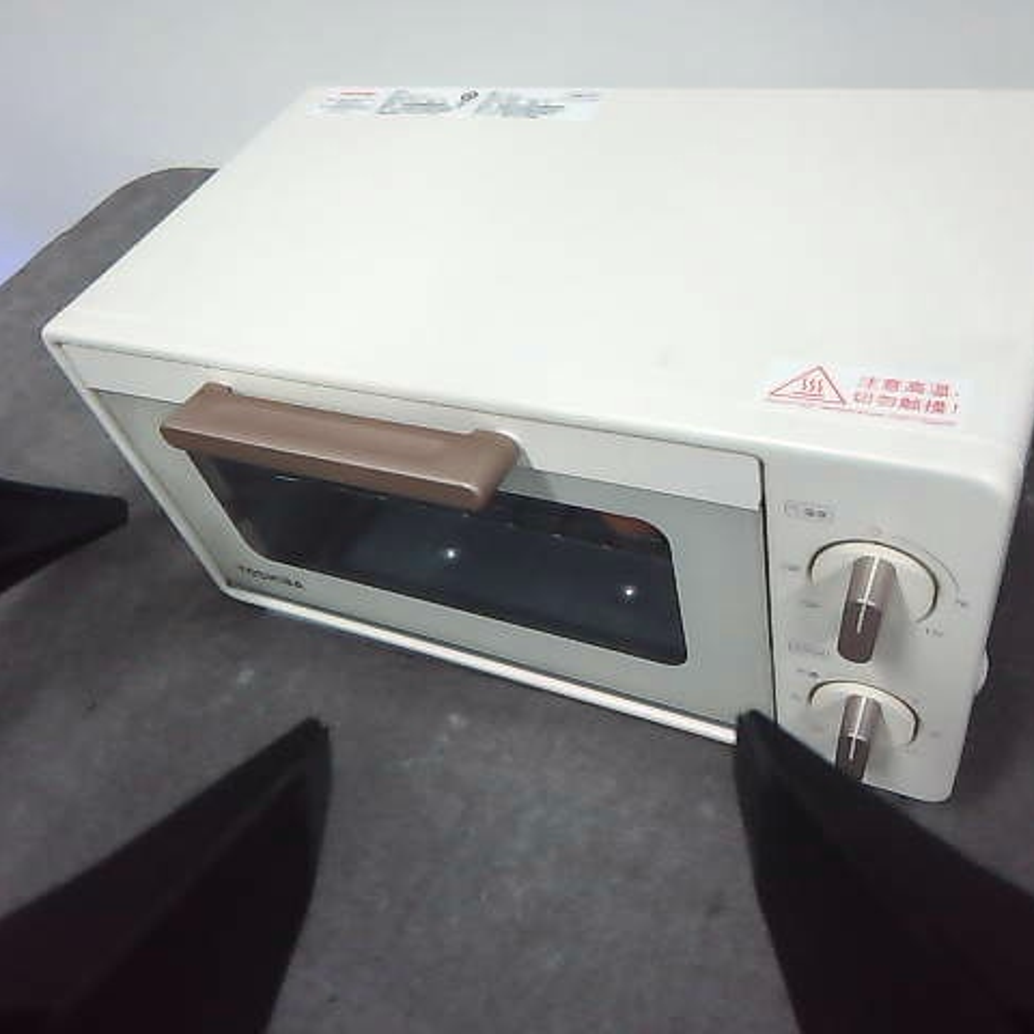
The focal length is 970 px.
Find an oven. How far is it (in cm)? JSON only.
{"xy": [576, 367], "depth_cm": 30.7}
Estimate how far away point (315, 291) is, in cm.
37.0
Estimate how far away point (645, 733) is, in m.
0.444
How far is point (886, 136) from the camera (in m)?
0.361
